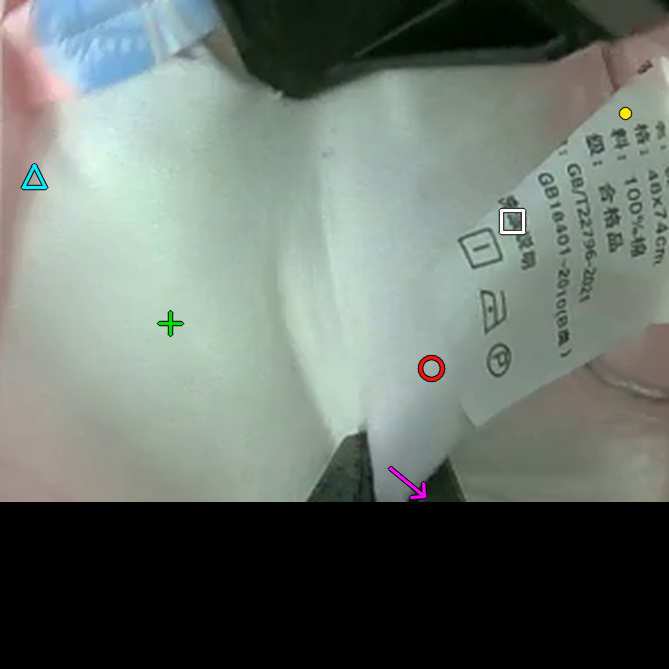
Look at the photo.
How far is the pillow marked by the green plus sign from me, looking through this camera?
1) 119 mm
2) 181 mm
2)
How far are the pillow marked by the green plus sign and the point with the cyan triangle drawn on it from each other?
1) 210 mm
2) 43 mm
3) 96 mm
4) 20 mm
2)
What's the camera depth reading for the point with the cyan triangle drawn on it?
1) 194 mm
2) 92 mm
1)
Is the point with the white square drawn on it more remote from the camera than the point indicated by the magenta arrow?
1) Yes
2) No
1)
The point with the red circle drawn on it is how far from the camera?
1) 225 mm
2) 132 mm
2)
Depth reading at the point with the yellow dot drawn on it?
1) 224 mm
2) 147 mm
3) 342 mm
2)
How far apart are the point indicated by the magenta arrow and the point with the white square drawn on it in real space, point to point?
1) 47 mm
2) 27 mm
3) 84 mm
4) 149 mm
1)
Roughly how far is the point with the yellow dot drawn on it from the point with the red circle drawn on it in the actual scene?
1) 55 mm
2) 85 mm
1)
